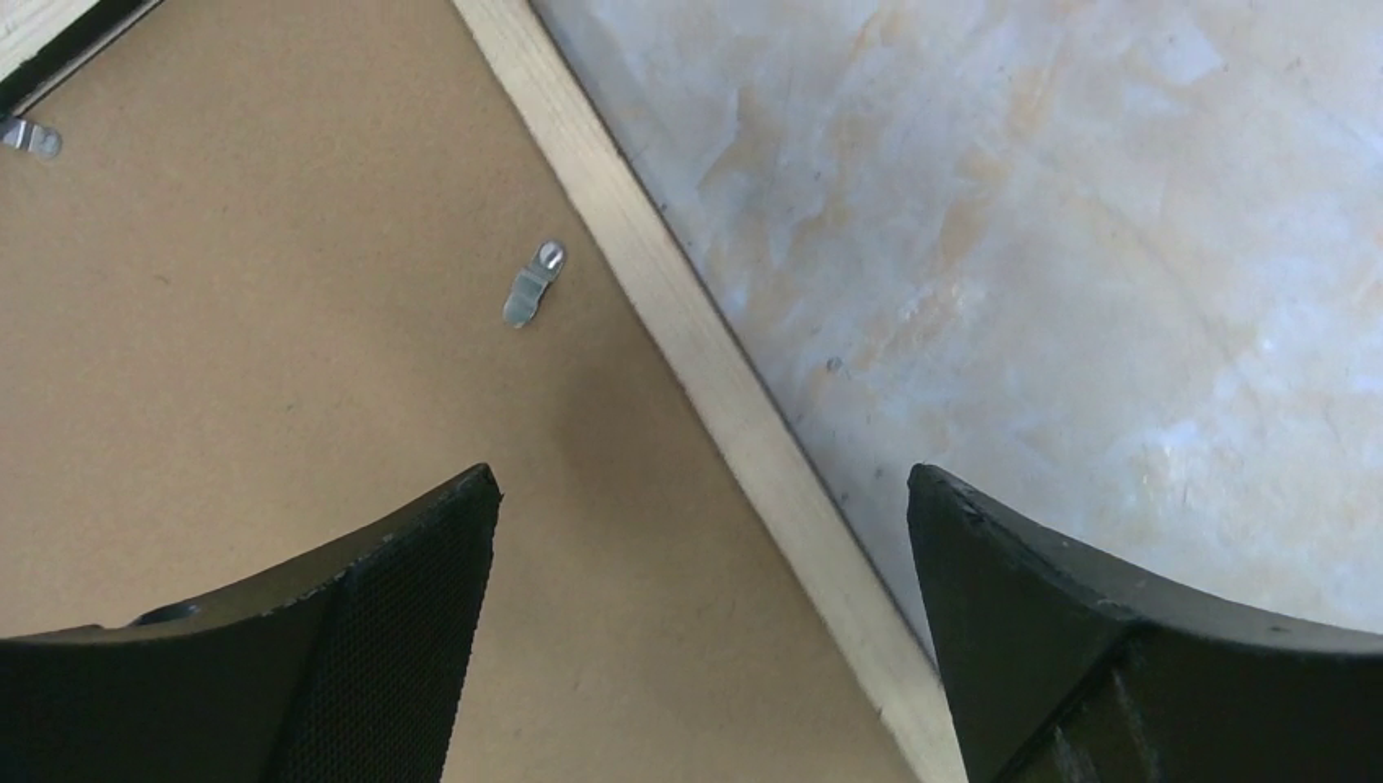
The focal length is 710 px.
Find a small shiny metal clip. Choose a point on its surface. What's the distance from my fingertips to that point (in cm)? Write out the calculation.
Where the fingertips would meet: at (703, 483), depth ≈ 14.9 cm
Small shiny metal clip: at (535, 278), depth ≈ 17.3 cm
Ahead = object depth - fingertip depth = 17.3 - 14.9 = 2.4 cm
Right of the fingertips ≈ -4.1 cm
Down from the fingertips ≈ -4.7 cm
Total distance = sqrt(ahead^2 + right^2 + down^2) = sqrt(2.4^2 + (-4.1)^2 + (-4.7)^2) = 6.7 cm
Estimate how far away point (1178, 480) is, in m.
0.162
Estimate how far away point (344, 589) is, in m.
0.083
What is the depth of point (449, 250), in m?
0.178
